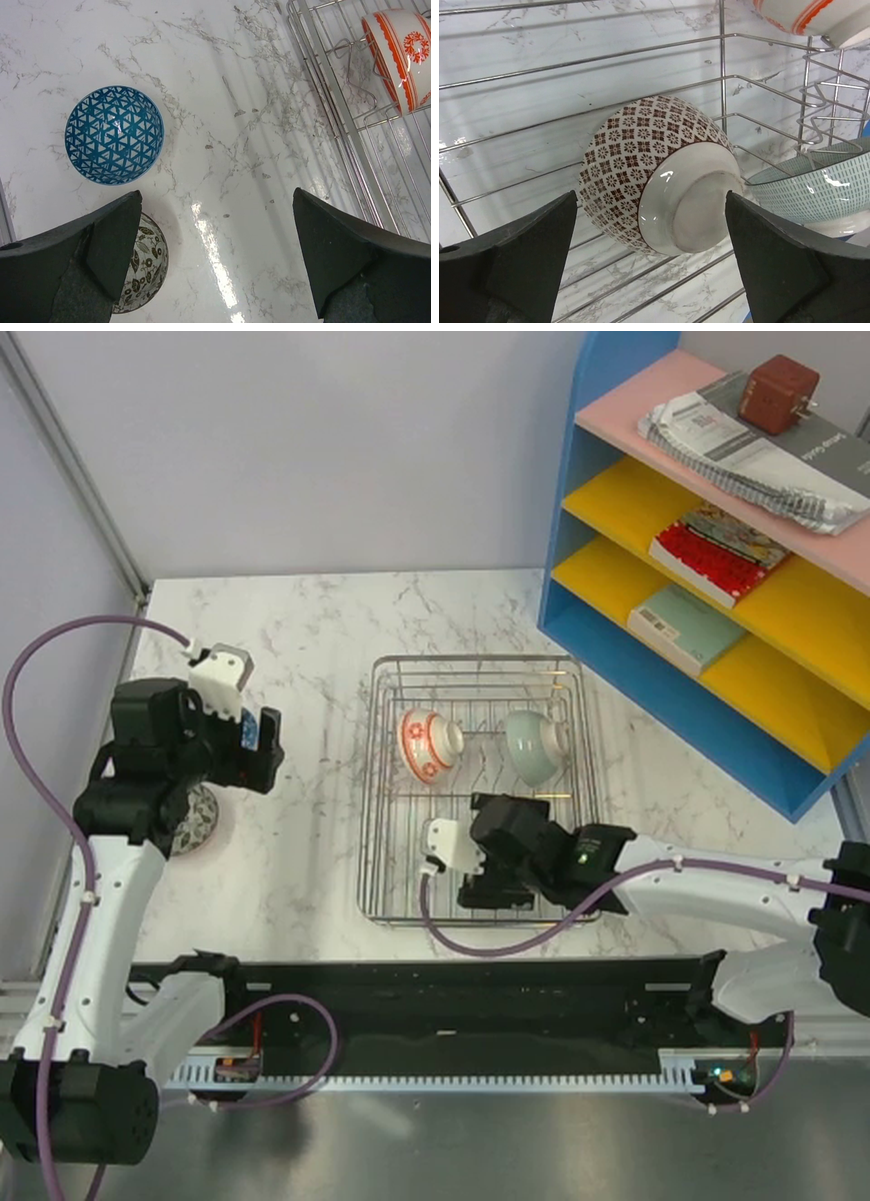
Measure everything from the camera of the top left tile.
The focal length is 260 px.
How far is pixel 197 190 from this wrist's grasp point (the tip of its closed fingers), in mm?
204

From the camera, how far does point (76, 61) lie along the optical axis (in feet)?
1.237

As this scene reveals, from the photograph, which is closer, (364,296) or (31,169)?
(364,296)

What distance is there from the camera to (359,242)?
78 mm

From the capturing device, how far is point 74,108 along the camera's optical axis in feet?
1.011

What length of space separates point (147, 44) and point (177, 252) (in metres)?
0.292

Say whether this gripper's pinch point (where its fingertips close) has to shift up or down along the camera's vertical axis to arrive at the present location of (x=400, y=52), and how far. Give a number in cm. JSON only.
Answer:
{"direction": "up", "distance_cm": 11.5}

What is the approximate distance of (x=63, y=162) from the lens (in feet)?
1.190

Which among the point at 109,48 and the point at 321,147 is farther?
the point at 109,48

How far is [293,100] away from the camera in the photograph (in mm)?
357

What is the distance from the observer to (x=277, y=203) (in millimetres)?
344

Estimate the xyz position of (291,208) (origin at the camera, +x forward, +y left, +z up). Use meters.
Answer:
(0.343, -0.094, -0.061)

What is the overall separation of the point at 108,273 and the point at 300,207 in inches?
3.68

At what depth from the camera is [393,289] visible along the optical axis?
0.208ft

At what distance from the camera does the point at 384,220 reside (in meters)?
0.221

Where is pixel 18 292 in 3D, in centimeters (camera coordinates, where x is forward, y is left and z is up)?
(6.0, 4.6, -3.0)

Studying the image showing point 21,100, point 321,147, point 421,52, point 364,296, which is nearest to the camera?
point 364,296

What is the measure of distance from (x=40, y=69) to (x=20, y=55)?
4.0cm

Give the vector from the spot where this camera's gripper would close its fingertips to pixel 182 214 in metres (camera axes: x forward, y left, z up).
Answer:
(0.199, 0.047, -0.050)

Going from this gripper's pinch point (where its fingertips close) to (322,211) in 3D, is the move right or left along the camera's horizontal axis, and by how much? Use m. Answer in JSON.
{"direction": "right", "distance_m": 0.043}

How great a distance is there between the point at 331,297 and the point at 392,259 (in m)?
0.045

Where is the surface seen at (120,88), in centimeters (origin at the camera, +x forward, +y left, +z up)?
(31.0, 11.7, 8.8)

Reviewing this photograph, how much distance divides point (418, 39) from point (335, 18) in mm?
170

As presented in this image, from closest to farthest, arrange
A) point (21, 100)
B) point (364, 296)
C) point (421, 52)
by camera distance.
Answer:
point (364, 296), point (421, 52), point (21, 100)

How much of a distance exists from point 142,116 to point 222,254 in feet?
0.681

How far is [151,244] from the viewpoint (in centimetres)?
33.3
